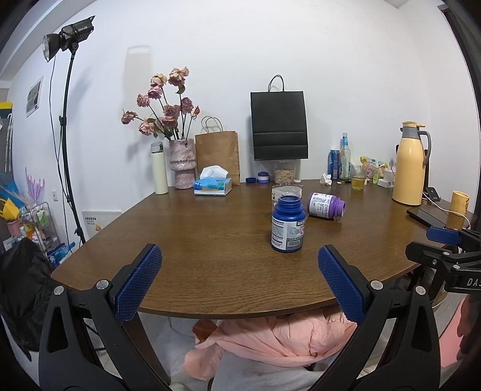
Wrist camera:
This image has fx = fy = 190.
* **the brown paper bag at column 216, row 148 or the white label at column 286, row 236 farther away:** brown paper bag
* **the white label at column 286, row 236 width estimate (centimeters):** 6.0
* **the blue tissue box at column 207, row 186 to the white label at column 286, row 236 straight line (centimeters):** 46.2
